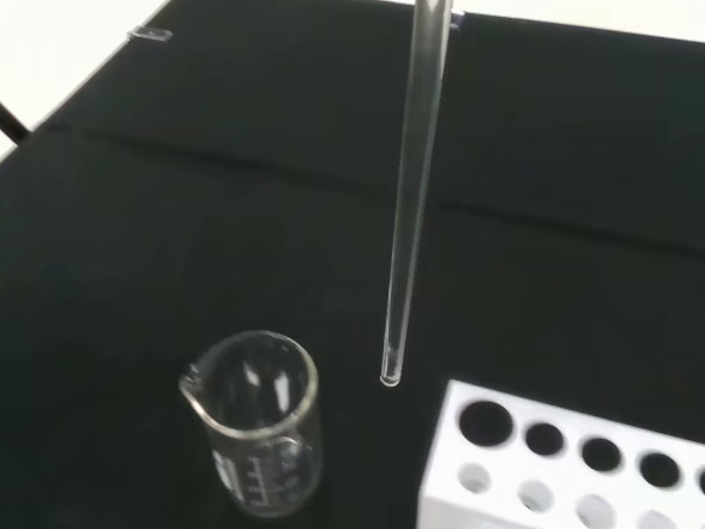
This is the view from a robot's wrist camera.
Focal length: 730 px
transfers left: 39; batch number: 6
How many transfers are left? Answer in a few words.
39 transfers

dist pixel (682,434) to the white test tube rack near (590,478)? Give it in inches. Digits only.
6.0

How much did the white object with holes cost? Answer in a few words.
Can't tell from the photo.

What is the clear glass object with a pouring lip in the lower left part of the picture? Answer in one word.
Beaker

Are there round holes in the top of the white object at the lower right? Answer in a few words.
Yes, there are.

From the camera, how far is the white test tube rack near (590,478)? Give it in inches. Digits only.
14.5

